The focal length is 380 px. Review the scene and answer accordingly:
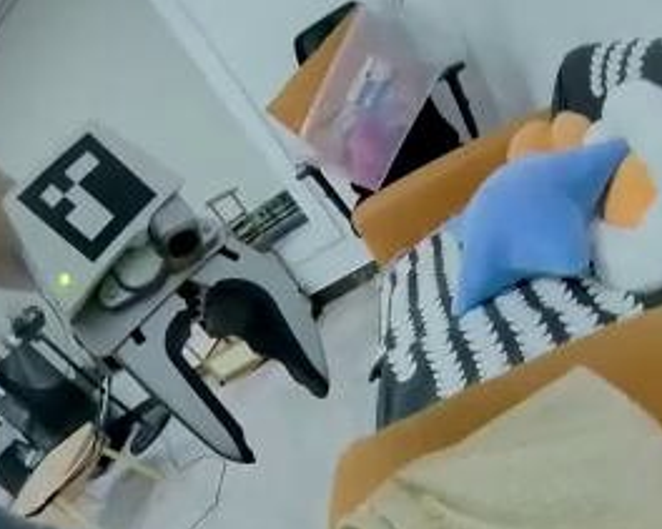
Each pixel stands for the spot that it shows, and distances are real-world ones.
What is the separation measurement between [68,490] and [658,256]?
6.521 ft

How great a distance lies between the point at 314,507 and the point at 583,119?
1210 mm

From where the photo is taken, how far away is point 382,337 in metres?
0.733

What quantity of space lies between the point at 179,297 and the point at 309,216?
1.795 meters

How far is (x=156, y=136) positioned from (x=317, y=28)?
99.3 cm

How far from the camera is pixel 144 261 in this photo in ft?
0.650

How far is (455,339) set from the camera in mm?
537

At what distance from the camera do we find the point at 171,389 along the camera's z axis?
18.9cm

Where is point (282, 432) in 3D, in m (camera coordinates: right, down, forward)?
(-0.208, 0.639, 1.382)

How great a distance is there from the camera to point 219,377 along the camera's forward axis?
6.794 feet

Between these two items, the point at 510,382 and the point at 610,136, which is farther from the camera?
the point at 610,136

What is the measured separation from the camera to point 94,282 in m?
0.173

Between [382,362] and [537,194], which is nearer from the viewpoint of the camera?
[537,194]

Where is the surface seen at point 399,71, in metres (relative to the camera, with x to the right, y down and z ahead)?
(0.198, -0.622, 1.194)

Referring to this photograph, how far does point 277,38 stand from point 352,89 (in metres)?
0.684

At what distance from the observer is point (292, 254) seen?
2.078 metres

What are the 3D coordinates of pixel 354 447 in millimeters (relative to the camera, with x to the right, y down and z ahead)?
(21, 194, 373)

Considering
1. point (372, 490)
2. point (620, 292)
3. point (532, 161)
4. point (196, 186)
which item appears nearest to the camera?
point (372, 490)

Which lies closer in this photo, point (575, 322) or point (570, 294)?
point (575, 322)

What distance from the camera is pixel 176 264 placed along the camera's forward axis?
20.7 centimetres

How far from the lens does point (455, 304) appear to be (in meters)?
0.629

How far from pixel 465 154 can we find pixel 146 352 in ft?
3.075

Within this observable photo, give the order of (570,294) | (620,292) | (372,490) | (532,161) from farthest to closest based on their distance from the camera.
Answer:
(532,161) > (570,294) > (620,292) > (372,490)
